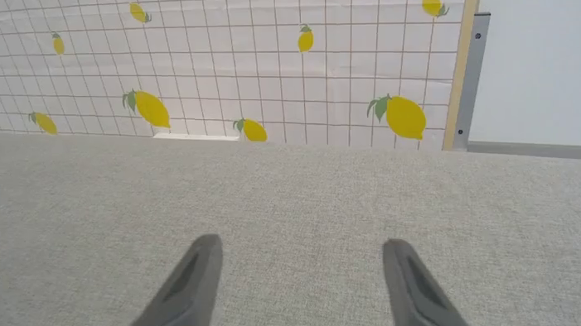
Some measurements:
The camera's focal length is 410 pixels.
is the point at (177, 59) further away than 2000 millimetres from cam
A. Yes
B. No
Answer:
B
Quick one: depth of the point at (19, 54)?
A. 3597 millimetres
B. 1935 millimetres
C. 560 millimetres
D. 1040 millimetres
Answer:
D
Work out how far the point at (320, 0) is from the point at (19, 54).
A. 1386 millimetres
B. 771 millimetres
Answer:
B
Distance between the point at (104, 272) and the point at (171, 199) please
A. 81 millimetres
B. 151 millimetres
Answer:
A
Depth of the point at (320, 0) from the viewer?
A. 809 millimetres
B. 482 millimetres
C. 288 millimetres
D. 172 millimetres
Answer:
A
